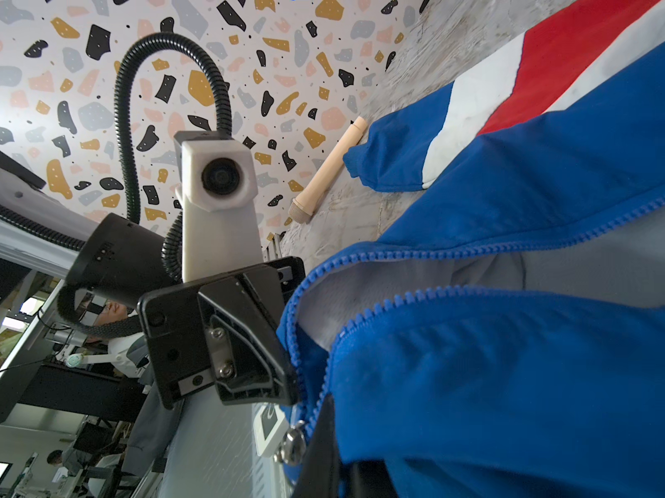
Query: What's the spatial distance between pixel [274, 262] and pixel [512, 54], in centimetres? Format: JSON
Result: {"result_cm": 31}
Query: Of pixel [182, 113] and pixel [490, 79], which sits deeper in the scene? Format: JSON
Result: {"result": "pixel [182, 113]"}
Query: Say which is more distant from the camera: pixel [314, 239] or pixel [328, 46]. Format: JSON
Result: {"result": "pixel [328, 46]"}
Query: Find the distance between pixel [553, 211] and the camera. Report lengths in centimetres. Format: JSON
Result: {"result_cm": 15}
